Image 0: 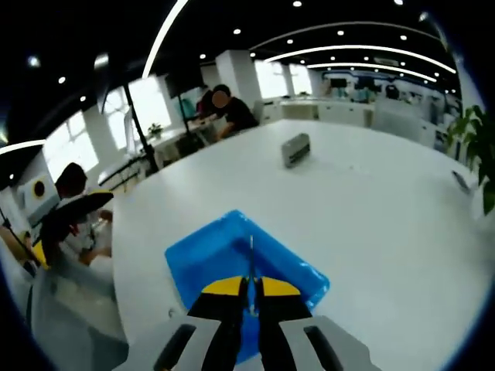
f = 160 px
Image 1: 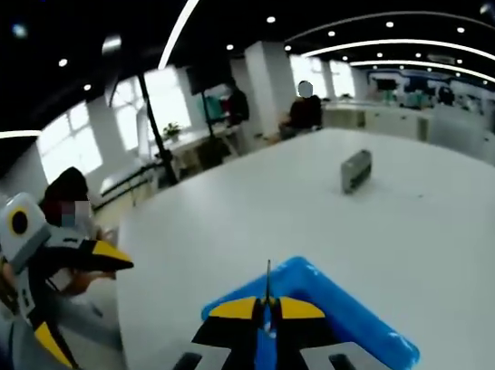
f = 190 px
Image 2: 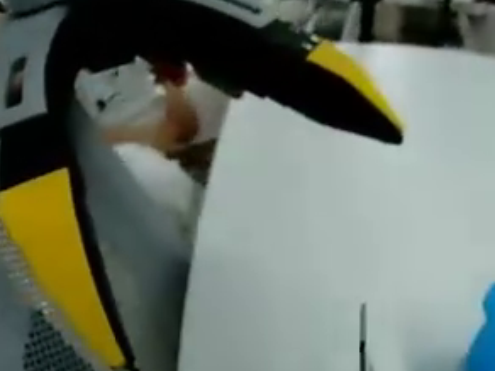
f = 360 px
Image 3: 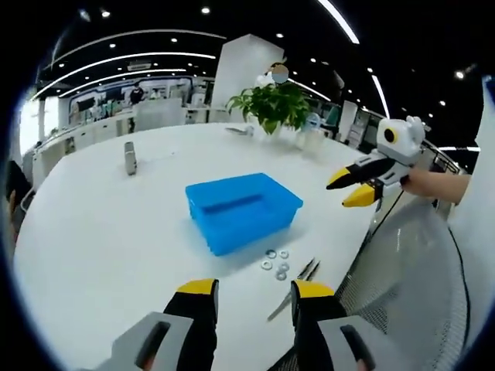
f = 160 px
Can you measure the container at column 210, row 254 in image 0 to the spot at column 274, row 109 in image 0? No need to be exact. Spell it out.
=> three hundred twenty centimetres
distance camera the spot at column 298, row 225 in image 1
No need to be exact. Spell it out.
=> thirty-three centimetres
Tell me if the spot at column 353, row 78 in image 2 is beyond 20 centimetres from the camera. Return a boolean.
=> false
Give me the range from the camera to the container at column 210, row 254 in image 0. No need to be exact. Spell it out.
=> twenty-four centimetres
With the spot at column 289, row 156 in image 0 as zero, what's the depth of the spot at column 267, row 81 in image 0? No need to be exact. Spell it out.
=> three hundred sixty-nine centimetres
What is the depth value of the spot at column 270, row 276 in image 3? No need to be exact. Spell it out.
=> twenty-one centimetres
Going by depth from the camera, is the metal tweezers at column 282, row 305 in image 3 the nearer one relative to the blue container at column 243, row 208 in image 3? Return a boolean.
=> true
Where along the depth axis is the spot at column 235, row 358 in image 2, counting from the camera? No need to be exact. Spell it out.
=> eighteen centimetres
